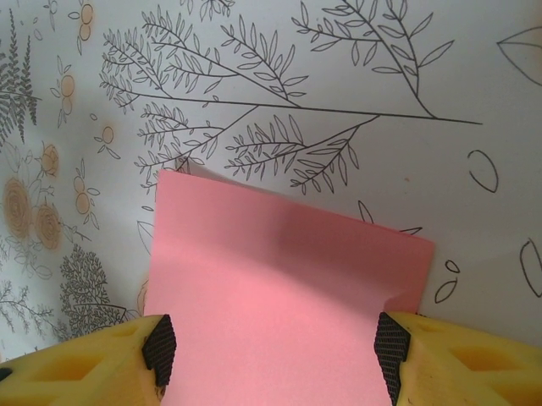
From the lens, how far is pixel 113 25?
0.15m

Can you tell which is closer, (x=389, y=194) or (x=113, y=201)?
(x=389, y=194)

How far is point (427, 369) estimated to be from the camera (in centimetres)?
6.8

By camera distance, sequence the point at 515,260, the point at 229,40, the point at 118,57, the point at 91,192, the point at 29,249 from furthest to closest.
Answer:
the point at 29,249 > the point at 91,192 > the point at 118,57 > the point at 229,40 > the point at 515,260

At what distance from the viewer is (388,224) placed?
0.298 ft

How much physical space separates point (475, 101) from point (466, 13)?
0.02 meters

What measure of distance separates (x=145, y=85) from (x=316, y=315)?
0.373 feet

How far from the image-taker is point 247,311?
0.12 meters

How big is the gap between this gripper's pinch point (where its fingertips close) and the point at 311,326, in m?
0.02

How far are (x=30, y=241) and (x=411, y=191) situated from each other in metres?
0.23

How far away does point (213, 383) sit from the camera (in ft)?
0.43

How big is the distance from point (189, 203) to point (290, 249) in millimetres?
48

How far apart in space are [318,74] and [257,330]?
8.8cm

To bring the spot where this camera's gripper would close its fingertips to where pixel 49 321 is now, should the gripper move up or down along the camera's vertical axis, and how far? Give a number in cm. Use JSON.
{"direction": "down", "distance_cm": 3.9}

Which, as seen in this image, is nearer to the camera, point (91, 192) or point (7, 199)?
point (91, 192)

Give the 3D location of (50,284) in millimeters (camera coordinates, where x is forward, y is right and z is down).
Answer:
(198, -135, 50)

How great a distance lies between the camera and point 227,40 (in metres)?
0.11

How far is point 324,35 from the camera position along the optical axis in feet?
0.31

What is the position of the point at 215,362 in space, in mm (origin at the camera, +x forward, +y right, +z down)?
(130, -23, 63)

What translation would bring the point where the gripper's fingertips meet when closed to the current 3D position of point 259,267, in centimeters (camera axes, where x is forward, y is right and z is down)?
(2.1, -0.6, -1.3)

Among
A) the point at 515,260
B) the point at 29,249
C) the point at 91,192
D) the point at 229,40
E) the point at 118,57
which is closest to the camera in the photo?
the point at 515,260

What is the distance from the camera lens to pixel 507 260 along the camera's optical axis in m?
0.08

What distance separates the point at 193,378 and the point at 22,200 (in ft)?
0.54

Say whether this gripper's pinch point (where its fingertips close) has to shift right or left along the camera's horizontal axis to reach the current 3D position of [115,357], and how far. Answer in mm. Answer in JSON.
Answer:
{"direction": "left", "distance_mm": 34}

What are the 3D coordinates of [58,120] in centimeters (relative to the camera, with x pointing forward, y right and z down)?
(17.7, -11.7, -4.5)

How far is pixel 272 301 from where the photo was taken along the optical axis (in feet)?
0.37

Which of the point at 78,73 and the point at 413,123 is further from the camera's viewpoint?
the point at 78,73
